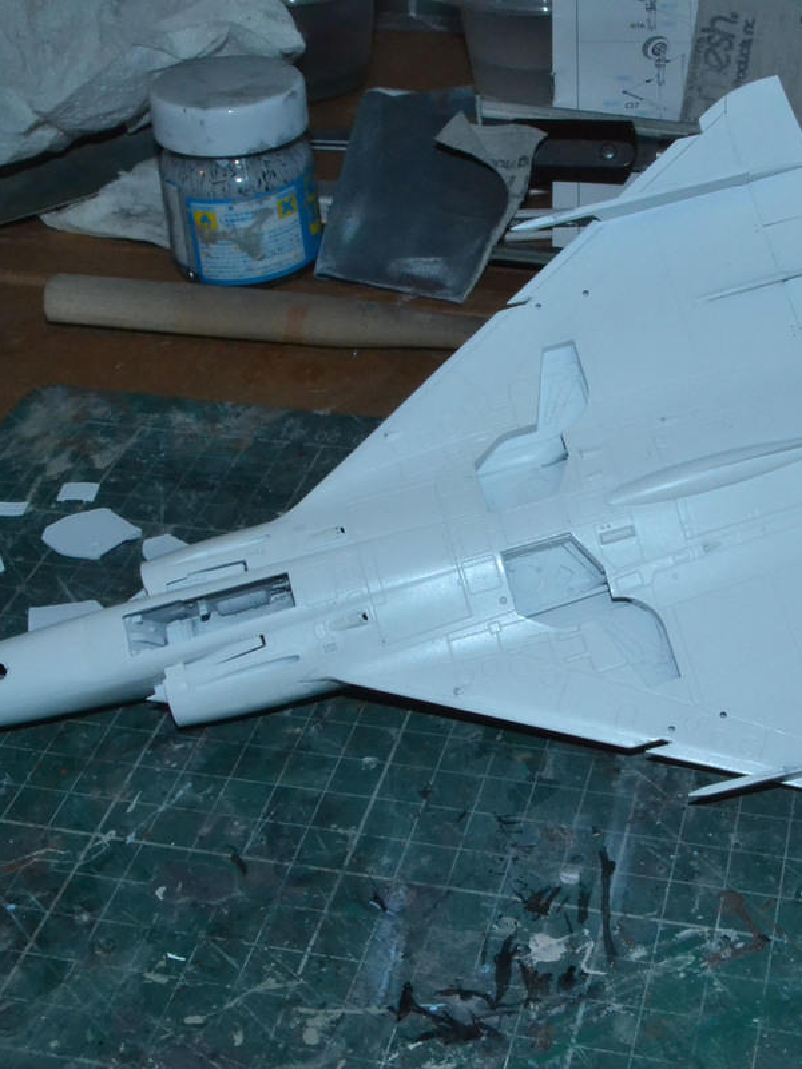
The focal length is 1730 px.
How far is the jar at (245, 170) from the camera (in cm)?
52.9
